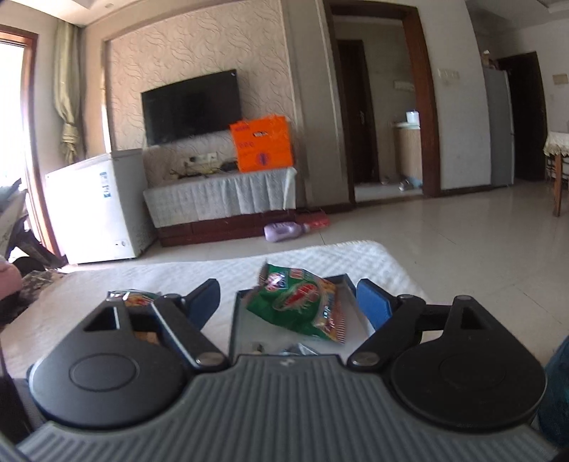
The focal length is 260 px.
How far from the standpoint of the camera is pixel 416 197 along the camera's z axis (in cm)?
262.4

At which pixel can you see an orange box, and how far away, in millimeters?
(261, 147), 1886 millimeters

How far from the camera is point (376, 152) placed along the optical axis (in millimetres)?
3573

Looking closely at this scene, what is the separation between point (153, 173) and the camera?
2.35 m

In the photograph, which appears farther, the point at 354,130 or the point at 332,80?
the point at 354,130

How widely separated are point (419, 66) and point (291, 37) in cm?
134.9

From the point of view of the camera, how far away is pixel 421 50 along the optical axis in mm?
2043

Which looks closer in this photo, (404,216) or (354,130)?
(404,216)

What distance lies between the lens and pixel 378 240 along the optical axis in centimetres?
176.9

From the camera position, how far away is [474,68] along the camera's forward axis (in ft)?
6.82

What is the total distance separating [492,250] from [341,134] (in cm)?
158.2

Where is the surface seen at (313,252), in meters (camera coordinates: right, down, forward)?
(0.052, 0.074, 0.583)

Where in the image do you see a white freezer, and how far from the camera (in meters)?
[91,209], 1.761 meters

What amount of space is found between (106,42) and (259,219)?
269.0cm

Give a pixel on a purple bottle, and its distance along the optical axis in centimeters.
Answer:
(285, 230), 192.8 centimeters

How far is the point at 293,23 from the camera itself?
1954mm

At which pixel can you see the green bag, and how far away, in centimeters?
(302, 302), 31.9 centimeters

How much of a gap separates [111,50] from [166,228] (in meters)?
2.13

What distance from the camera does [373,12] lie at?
210.7cm

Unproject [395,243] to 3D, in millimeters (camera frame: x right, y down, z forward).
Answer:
(718, 162, 1685)

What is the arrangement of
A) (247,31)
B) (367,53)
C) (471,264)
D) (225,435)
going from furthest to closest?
(367,53)
(247,31)
(471,264)
(225,435)
